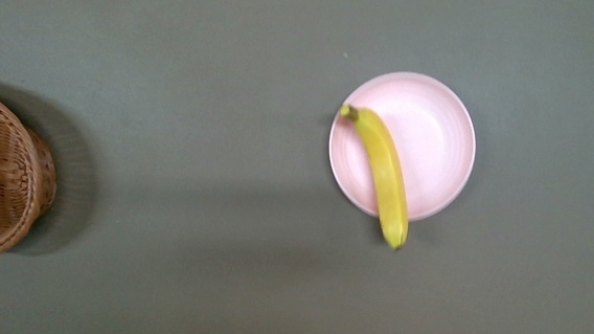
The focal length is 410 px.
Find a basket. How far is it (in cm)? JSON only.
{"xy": [26, 161], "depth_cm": 54.7}
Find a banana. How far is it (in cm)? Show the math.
Pixel: (380, 146)
Edges: (360, 109), (406, 238)
Apparent size = sqrt((406 - 360)^2 + (238 - 109)^2) = 137 px
Actual size ≈ 18.3 cm
Distance from the camera = focal length * actual size / apparent size = 410 * 18.3 / 137 = 54.8 cm
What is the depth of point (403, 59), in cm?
55.3
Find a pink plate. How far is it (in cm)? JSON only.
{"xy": [429, 121], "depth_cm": 55.5}
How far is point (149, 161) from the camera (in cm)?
60.3
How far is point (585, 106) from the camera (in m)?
0.543
